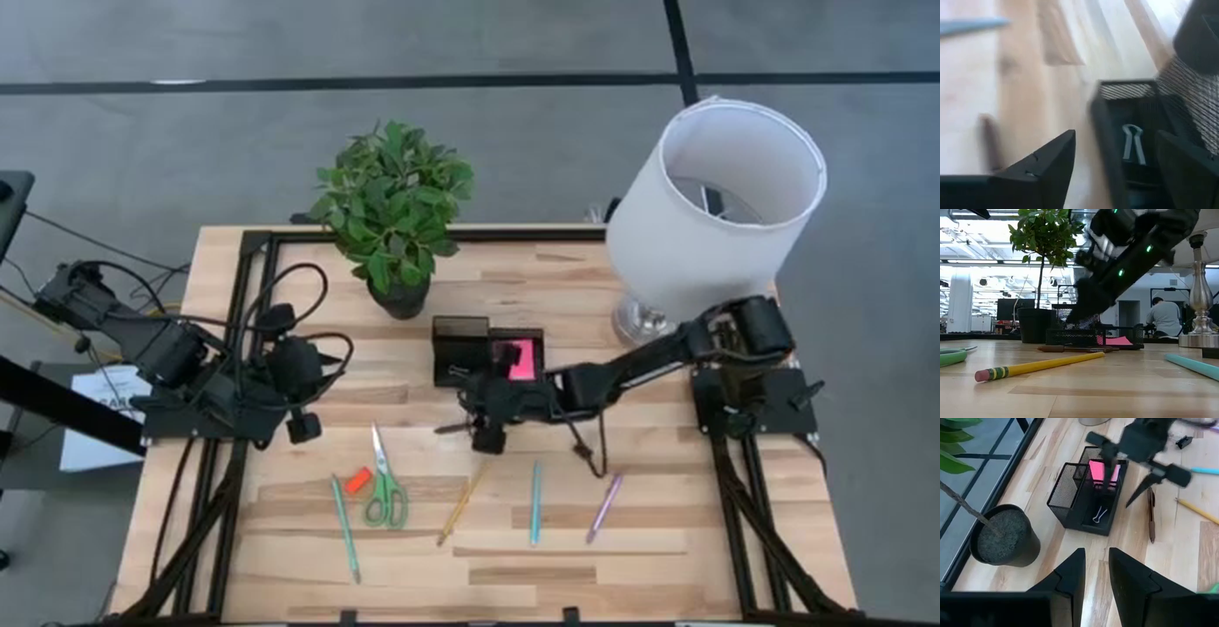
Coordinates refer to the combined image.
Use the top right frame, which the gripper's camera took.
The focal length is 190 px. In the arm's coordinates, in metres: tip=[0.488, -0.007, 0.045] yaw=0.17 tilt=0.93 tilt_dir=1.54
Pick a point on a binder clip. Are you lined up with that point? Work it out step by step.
Binder clip: at (1139, 149)
Where the gripper would land if lowered vertically: (1093, 162)
Gap right in the picture ≈ 0.038 m
Gap up in the picture ≈ 0.011 m
Picture right, in the arm's axes = (cos(yaw), sin(yaw)) = (cos(0.17), sin(0.17)) = (0.986, 0.169)
Picture up, in the arm's axes = (-sin(yaw), cos(yaw)) = (-0.169, 0.986)
Move = gap right × picture right + gap up × picture up = 0.038 × (0.986, 0.169) + 0.011 × (-0.169, 0.986) = (0.036, 0.017) m
Goal = tip + move = (0.488, -0.007) + (0.036, 0.017) = (0.524, 0.010) m
Length of the move = √(0.036² + 0.017²) = 0.040 m
Lined up (within 0.02 m)? 0.040 ≥ 0.02, so no
